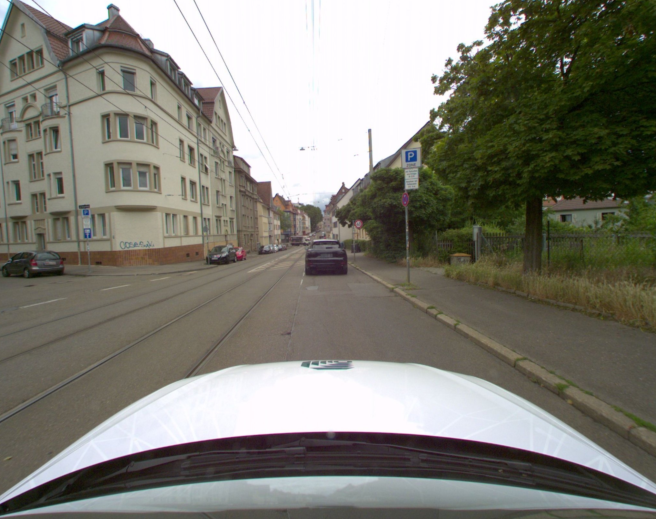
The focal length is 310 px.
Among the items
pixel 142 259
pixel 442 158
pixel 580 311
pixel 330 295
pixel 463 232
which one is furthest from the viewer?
pixel 142 259

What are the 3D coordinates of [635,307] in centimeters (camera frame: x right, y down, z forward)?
(468, 71, 490)

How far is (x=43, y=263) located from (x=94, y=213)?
476 cm

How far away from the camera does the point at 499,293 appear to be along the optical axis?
7768 millimetres

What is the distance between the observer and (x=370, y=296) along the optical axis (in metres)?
8.62

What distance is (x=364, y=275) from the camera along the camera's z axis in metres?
14.3

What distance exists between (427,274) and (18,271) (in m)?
23.0

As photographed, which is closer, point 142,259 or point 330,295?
point 330,295

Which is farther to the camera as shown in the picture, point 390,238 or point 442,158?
point 390,238

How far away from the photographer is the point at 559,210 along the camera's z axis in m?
50.1

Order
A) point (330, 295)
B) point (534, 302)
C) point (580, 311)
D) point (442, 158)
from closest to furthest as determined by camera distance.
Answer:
1. point (580, 311)
2. point (534, 302)
3. point (442, 158)
4. point (330, 295)

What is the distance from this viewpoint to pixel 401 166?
9.54 metres

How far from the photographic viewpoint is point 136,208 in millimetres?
21354

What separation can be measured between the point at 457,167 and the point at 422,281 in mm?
4530

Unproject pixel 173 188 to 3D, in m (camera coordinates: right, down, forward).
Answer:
(-12.62, -5.71, 24.98)

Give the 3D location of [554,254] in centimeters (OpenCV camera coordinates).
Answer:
(635, -15, 890)

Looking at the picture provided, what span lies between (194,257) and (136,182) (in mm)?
9523

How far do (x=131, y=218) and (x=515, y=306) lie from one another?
23.4 metres

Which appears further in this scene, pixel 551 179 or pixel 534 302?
pixel 534 302

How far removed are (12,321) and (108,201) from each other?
16.3 meters

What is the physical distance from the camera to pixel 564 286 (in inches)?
255

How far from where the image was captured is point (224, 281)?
515 inches

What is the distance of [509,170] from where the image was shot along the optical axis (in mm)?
5688
